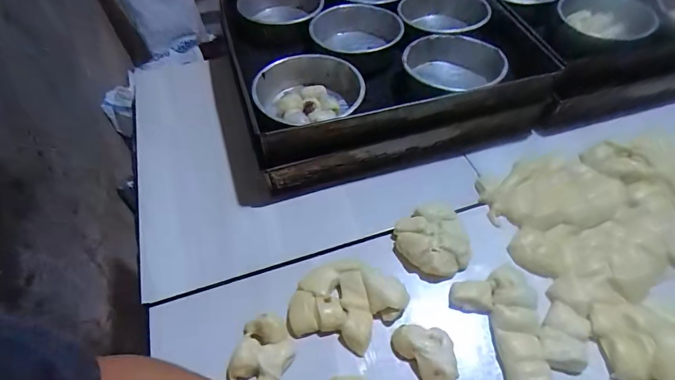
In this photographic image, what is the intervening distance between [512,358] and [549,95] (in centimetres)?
40.8

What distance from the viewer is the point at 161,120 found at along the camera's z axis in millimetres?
1504

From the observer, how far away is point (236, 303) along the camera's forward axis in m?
0.657

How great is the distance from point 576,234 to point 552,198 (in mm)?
58

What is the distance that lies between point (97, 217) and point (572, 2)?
60.93 inches

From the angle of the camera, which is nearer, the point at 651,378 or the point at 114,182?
the point at 651,378

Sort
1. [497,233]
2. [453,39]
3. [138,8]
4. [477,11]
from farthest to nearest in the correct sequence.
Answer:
[138,8] → [477,11] → [453,39] → [497,233]

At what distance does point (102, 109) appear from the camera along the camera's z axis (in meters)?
1.574

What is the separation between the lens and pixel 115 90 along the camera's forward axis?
1.547 m

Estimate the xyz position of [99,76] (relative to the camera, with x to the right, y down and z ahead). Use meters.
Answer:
(-0.956, -0.454, 1.557)

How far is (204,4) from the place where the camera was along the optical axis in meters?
2.197

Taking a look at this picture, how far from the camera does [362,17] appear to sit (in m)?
0.715

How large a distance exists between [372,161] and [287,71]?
0.643 feet

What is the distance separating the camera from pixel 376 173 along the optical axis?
597 millimetres

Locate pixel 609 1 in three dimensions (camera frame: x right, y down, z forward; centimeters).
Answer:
(48.9, -33.9, 69.8)

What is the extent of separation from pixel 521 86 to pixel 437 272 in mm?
302

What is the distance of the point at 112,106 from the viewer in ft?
5.117

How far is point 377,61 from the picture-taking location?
62.8 centimetres

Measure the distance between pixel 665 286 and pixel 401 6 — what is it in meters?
0.589

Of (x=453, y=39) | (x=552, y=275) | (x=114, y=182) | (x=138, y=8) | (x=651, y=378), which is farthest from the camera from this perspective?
(x=138, y=8)

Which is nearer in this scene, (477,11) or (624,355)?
(624,355)

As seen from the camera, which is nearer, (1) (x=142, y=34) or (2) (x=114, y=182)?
(2) (x=114, y=182)

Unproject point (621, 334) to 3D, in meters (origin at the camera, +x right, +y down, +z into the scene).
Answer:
(0.311, 0.159, 0.425)
